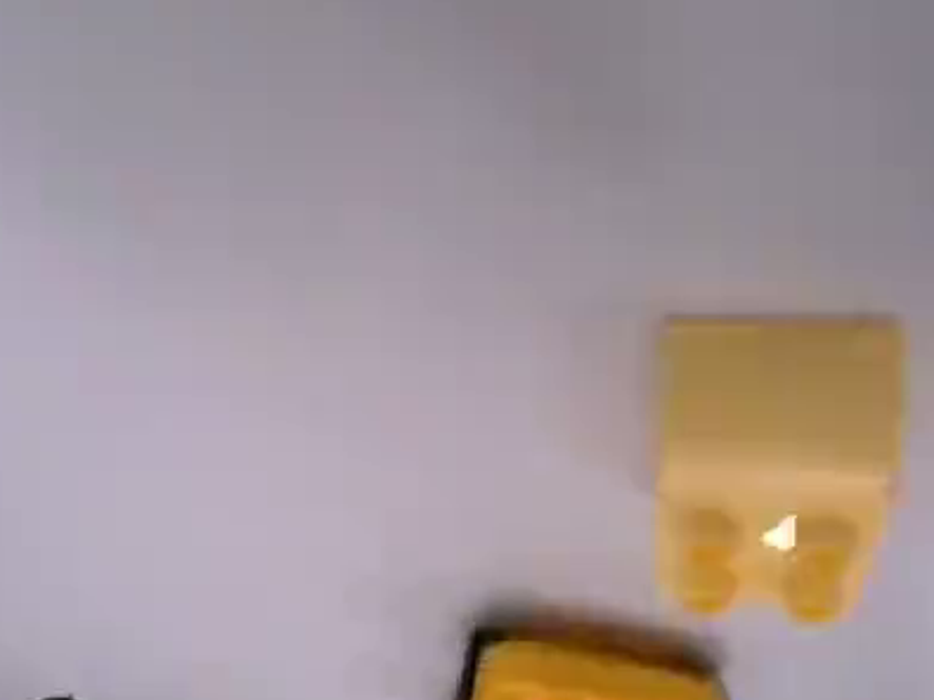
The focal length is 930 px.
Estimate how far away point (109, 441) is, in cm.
17.5
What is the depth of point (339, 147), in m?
0.113
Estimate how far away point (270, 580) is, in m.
0.216
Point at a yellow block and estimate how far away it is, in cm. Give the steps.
Pixel: (776, 407)
Endpoints: (658, 470), (897, 470)
Span in the image = 897 − 658 = 239 px
True span ≈ 3.2 cm
Depth = focal length × true span ÷ span in the image = 930 × 3.2 ÷ 239 = 12.5 cm
